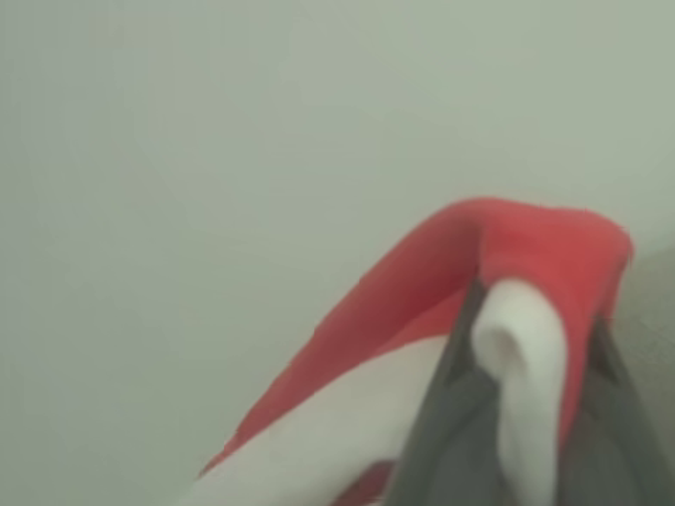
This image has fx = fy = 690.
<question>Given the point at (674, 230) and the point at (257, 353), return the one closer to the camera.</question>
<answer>The point at (257, 353)</answer>
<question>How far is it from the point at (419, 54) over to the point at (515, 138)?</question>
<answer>0.151 m</answer>
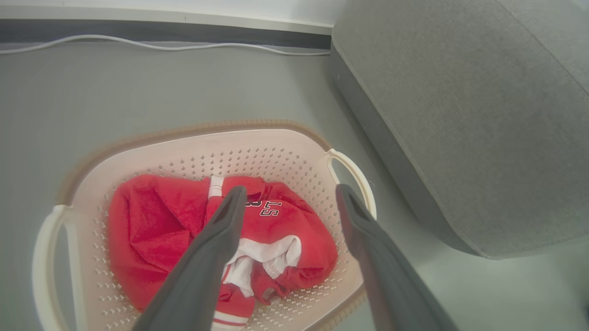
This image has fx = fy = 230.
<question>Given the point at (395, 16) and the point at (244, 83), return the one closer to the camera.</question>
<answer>The point at (395, 16)</answer>
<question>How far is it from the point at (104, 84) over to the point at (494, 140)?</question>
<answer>0.652 m</answer>
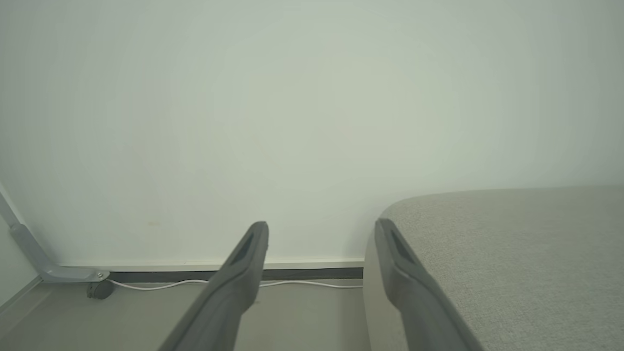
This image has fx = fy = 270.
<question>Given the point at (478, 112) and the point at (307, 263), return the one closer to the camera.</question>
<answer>The point at (478, 112)</answer>
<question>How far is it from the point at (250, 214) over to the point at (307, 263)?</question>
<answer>0.221 m</answer>
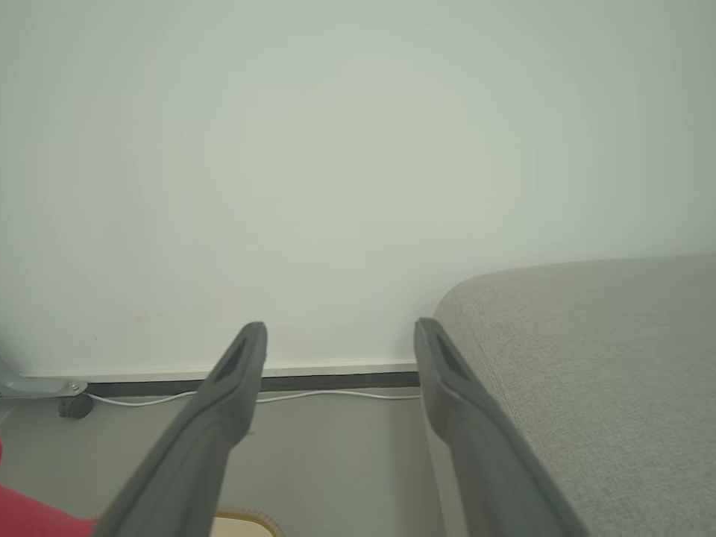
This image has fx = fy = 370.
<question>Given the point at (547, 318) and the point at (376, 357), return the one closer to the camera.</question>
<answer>The point at (547, 318)</answer>
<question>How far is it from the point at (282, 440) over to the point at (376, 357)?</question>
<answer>0.257 m</answer>
